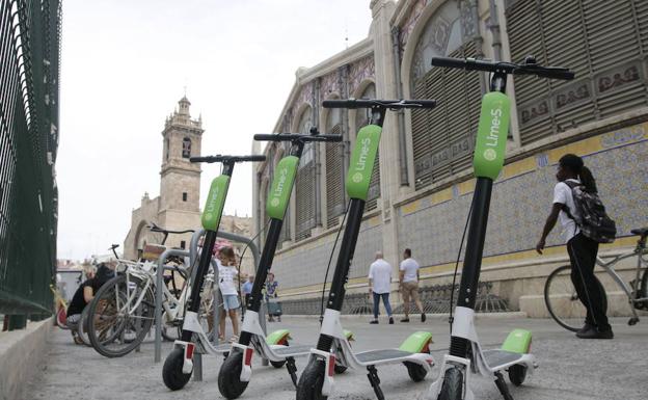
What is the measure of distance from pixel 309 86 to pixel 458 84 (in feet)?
34.1

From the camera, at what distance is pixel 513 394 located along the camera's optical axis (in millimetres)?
2332

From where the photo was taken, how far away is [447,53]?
12477mm

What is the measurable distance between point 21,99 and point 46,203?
113 inches

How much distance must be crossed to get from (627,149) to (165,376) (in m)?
7.81

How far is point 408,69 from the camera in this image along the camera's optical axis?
14305 mm

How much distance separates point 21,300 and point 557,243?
26.7ft

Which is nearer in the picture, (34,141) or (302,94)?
(34,141)

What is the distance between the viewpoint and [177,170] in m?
59.9

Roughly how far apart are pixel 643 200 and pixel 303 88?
16.5 meters

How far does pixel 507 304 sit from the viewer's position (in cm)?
930

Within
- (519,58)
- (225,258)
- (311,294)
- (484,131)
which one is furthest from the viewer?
(311,294)

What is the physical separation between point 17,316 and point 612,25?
9636mm

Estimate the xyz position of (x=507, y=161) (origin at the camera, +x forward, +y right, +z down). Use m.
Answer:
(9.80, 3.74, -0.78)

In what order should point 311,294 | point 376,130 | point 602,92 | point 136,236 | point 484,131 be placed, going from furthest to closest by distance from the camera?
point 136,236, point 311,294, point 602,92, point 376,130, point 484,131

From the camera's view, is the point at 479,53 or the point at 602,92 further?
the point at 479,53

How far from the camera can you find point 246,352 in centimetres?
248

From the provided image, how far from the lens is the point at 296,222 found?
22625 millimetres

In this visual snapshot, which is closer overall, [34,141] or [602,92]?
[34,141]

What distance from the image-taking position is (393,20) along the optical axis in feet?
48.9

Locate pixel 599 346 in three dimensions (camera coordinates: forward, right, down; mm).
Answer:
(3568, 2045, 1086)

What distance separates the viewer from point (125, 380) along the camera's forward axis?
329cm

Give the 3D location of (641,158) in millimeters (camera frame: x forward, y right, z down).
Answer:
(7504, 4949, -648)
